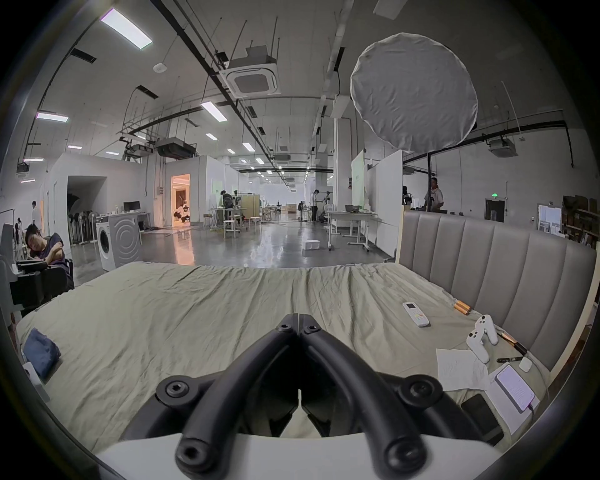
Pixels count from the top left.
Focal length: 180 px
Depth to the surface at [305, 186], please. Answer in metres. Round it.
7.2 metres.
Give the depth of the surface at [238, 231] relative to the camera. Answer in metres. Round it.
5.2 metres.
How much farther from the viewer is the surface at [329, 173] than the surface at [273, 259] in metres? Round it.
4.3 metres.
Are the camera and the surface at [371, 235] less than 8 metres apart? Return a boolean.
True
Give the depth of the surface at [312, 123] relative to the camera. Answer in metres. Round it.
6.3 metres.
